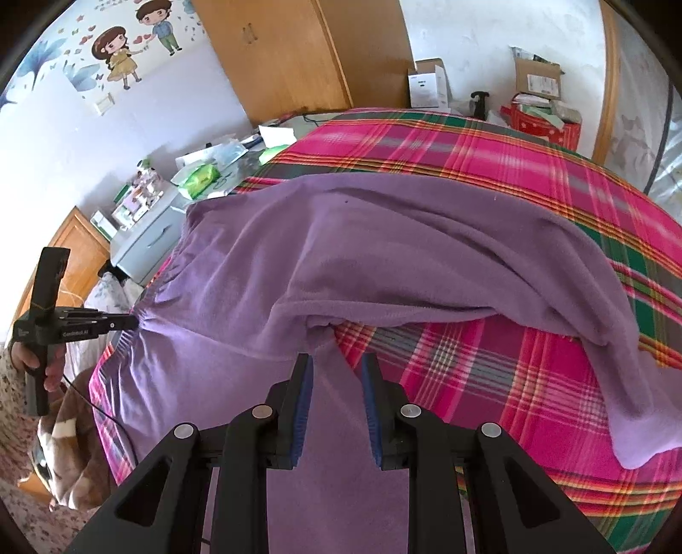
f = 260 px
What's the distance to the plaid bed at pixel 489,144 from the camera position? 286mm.
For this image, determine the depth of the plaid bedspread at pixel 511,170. 249mm.
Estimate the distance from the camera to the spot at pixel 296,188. 298mm.
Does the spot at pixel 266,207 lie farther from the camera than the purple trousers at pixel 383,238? Yes.
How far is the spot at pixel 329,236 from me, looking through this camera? 243mm.
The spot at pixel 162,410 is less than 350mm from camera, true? Yes.
